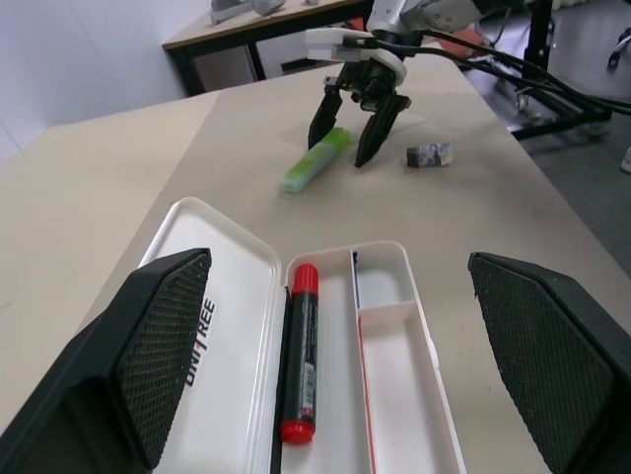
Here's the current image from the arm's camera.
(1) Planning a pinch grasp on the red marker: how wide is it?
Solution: About 0.015 metres.
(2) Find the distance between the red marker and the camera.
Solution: About 0.187 metres.
